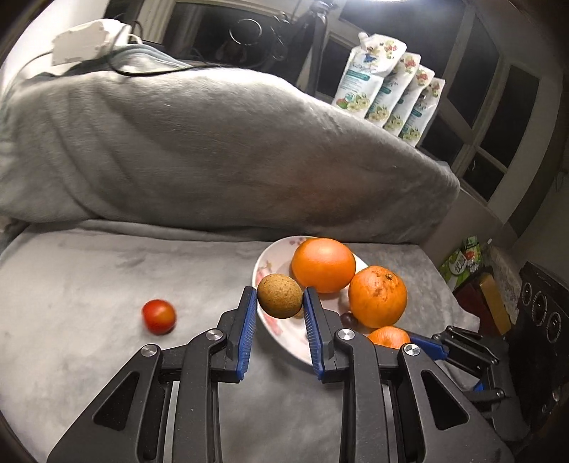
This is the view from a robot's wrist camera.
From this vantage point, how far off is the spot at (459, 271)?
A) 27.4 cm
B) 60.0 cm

B

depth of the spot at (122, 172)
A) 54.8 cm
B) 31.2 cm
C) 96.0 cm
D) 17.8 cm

D

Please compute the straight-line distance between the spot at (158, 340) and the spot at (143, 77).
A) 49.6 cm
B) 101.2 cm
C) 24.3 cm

C

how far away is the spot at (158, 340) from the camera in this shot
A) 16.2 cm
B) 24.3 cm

A

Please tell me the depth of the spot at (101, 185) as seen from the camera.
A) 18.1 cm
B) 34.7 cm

A

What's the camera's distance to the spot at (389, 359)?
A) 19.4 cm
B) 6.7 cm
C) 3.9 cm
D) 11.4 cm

B

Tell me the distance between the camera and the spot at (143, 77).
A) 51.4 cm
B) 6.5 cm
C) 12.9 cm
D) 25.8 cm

C

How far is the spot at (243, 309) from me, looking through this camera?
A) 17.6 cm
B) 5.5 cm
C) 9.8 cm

C

